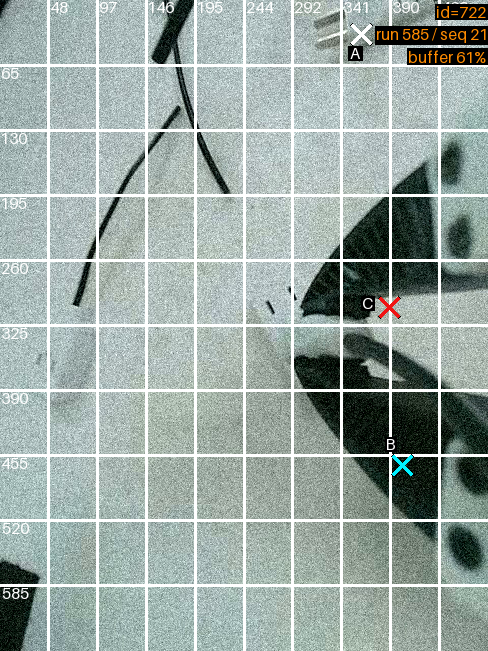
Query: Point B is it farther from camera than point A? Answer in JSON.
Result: {"result": false}
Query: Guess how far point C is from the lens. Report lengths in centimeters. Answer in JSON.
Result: {"result_cm": 20.1}
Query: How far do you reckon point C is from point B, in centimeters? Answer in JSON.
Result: {"result_cm": 12.3}
